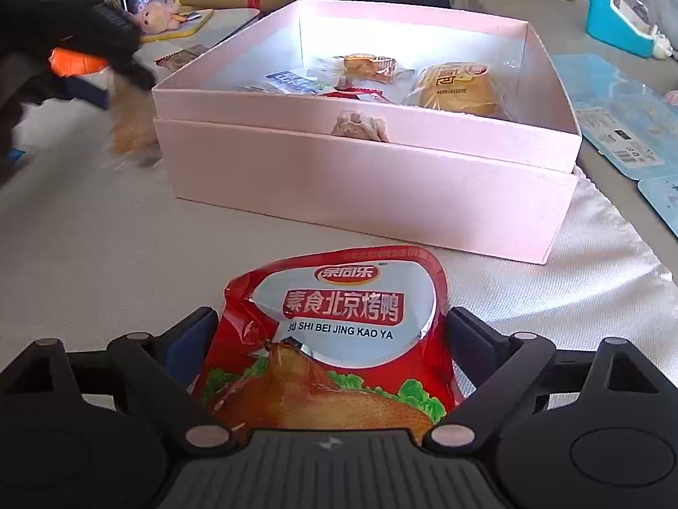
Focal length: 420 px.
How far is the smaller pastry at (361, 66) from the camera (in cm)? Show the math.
Real span ~ 4.4 cm
Opposite edges: (342, 63), (395, 71)
Span in pixels = sqrt((395 - 342)**2 + (71 - 63)**2) = 54 px
Distance = focal length * real span / span in pixels = 420 * 4.4 / 54 = 34.2 cm
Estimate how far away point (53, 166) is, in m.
0.263
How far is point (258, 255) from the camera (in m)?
0.190
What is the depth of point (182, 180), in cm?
21.5
